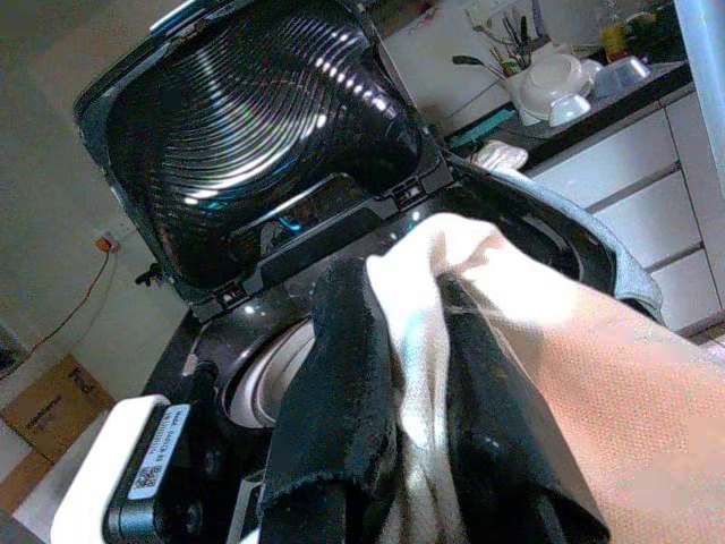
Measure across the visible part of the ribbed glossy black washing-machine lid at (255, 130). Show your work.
Physical size: about 45.3 cm
Endpoints: (125, 206), (378, 61)
Apparent size = sqrt((378 - 125)^2 + (206 - 61)^2) = 292 px
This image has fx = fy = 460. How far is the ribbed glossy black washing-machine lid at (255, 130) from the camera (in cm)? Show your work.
Depth = focal length * physical size / apparent size = 460 * 45.3 / 292 = 71.4 cm
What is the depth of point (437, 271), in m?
0.086
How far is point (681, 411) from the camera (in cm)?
8.1
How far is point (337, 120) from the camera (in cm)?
66.8
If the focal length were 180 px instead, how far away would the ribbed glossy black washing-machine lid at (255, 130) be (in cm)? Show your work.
Depth = focal length * physical size / apparent size = 180 * 45.3 / 292 = 27.9 cm
